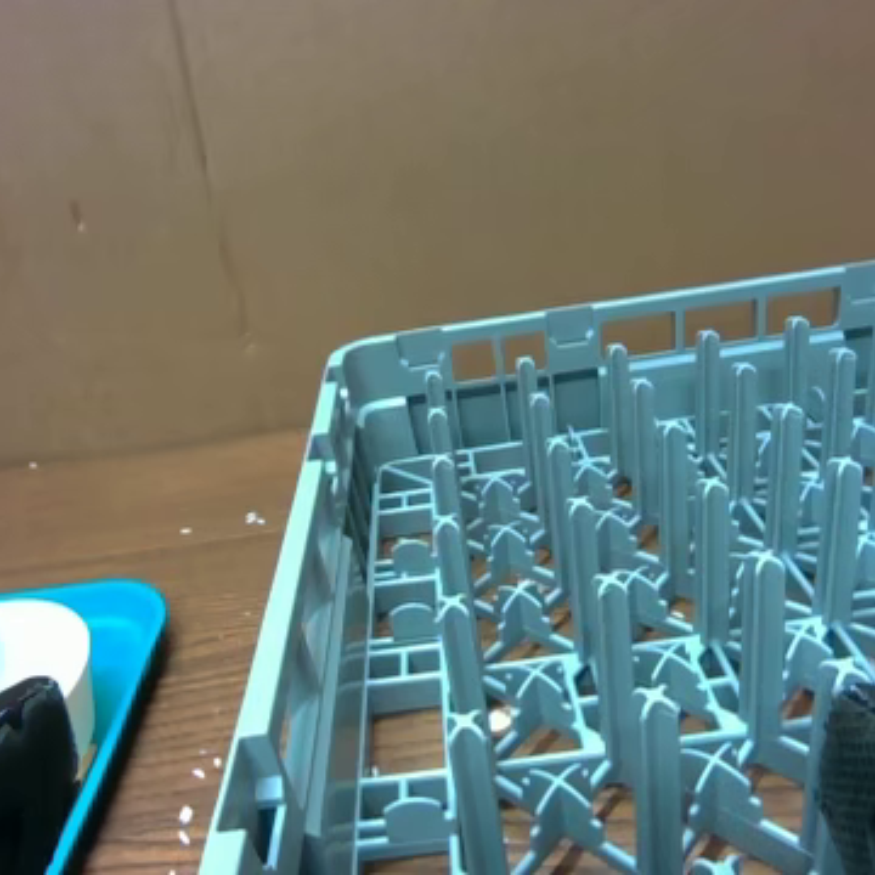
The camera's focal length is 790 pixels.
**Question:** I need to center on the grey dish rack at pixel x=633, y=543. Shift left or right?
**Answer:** right

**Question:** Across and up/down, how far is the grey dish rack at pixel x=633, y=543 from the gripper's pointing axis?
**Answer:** right: 9.3 centimeters; down: 14.3 centimeters

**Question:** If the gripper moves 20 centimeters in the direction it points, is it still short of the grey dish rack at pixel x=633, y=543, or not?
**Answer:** yes

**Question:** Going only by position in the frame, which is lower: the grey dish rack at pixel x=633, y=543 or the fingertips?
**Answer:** the fingertips

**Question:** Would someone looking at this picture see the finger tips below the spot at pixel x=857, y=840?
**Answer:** no

